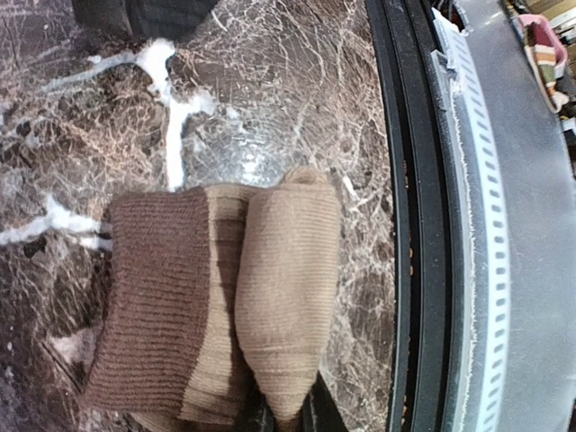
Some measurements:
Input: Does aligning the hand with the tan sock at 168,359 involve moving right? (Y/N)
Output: N
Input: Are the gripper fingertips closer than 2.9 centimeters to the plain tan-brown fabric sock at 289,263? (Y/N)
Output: N
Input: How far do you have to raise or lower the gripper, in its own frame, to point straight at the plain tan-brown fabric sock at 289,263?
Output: 4.2 centimeters up
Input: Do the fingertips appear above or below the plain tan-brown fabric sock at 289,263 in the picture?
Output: below
